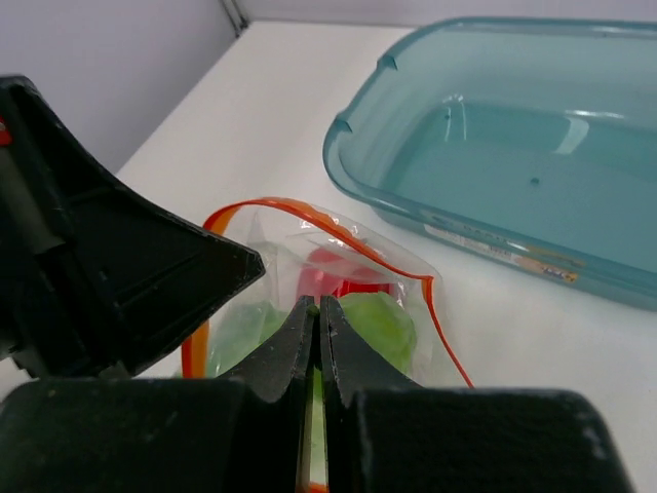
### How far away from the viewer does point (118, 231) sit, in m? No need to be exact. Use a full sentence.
Relative to the camera, point (118, 231) sits at a depth of 0.14m.

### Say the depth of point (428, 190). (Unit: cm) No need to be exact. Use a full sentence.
The depth of point (428, 190) is 42cm.

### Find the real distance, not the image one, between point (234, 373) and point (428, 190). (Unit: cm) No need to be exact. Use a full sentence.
The estimated distance from point (428, 190) to point (234, 373) is 38cm.

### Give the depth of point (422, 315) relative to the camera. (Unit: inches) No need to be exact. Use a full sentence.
Point (422, 315) has a depth from the camera of 14in.

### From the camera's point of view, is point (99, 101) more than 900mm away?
no

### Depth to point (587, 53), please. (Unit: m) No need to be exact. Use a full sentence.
The z-distance from the camera to point (587, 53) is 0.38m.

